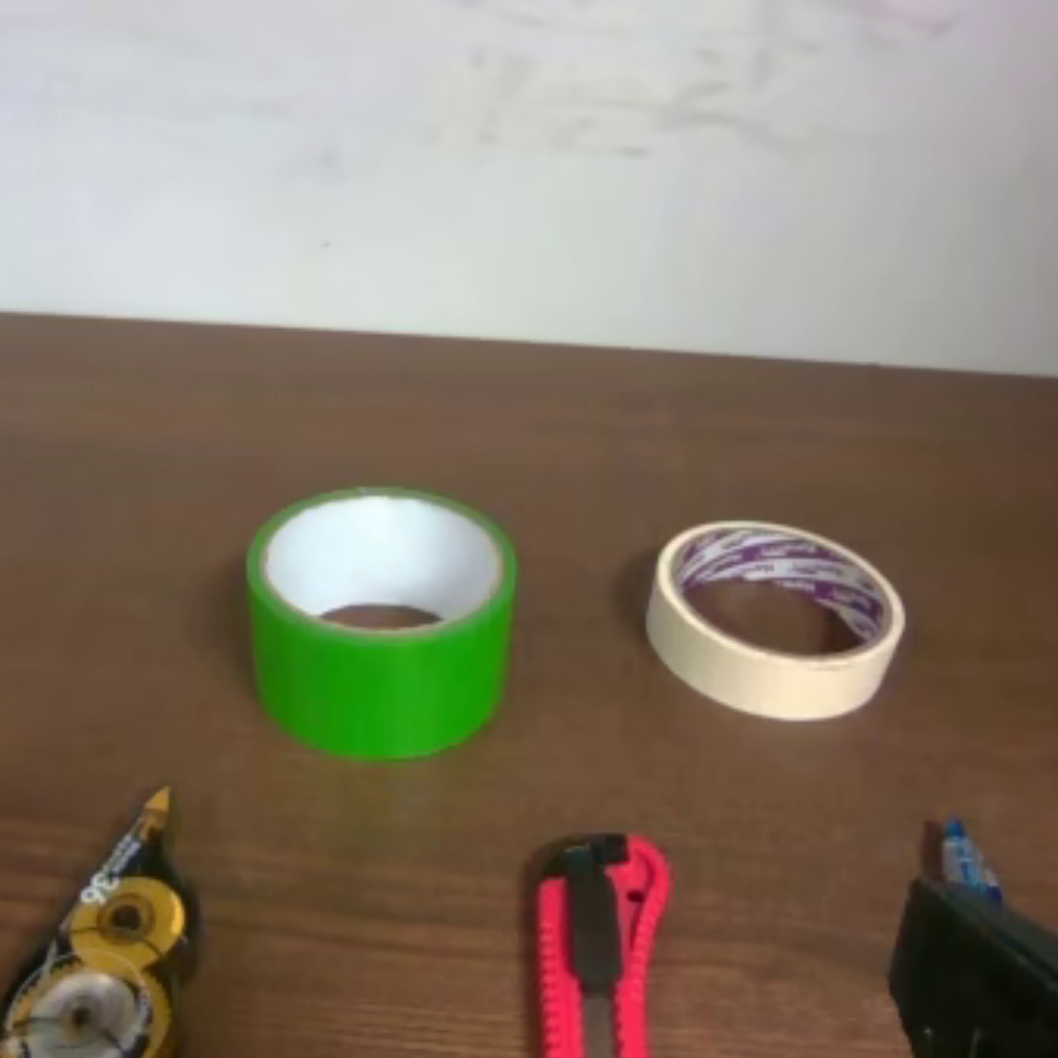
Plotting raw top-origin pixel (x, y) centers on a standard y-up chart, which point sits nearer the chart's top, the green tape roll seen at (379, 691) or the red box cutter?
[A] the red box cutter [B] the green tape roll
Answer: [A]
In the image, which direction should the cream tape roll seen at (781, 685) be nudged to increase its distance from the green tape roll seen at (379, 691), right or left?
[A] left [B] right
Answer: [B]
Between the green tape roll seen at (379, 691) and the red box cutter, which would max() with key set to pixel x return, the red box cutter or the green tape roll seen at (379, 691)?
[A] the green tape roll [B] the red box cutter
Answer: [B]
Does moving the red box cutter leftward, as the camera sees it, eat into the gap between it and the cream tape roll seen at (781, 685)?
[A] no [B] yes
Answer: [A]
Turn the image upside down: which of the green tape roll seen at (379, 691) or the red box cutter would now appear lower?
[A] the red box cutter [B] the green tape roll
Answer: [B]
